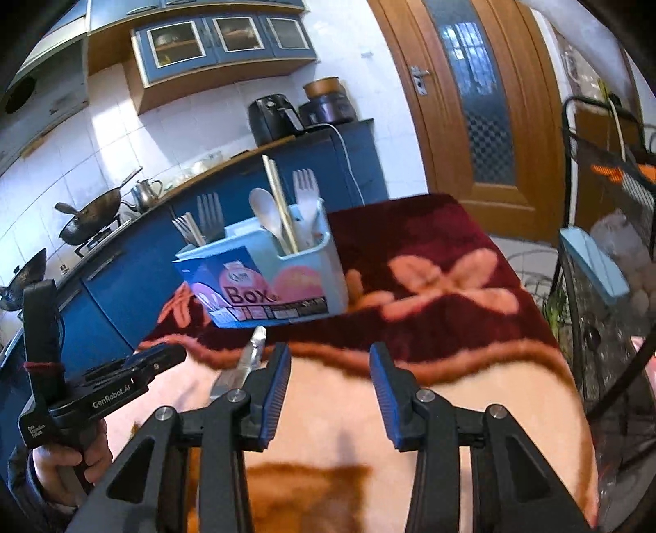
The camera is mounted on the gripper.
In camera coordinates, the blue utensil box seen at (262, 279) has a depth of 247 mm.
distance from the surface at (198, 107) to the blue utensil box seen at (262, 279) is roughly 1399 mm
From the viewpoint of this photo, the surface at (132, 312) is 624 mm away.
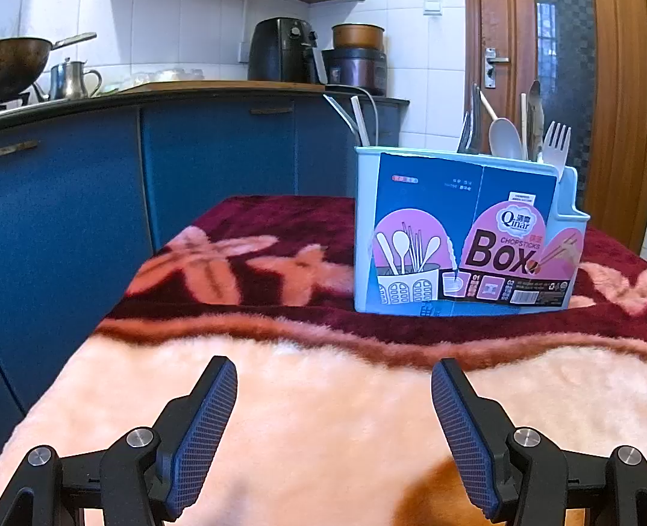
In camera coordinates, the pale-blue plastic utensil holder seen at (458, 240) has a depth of 232 mm.
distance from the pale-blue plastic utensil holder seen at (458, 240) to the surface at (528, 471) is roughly 187 mm
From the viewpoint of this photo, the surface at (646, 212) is 1074 mm away.
